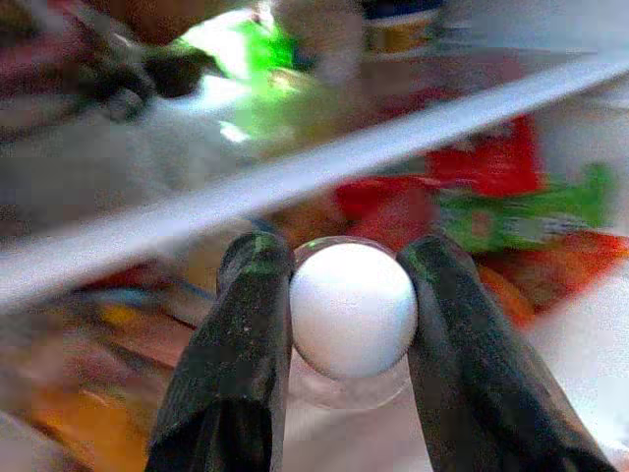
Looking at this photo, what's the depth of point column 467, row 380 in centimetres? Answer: Its depth is about 5.8 centimetres.
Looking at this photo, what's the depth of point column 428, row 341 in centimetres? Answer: Its depth is about 7.6 centimetres.
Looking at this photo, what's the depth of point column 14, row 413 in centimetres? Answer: Its depth is about 22.7 centimetres.
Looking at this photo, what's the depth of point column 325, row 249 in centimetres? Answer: Its depth is about 9.2 centimetres.
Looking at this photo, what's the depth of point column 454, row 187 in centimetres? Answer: Its depth is about 32.1 centimetres.
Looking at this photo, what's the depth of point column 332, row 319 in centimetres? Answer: Its depth is about 8.1 centimetres.
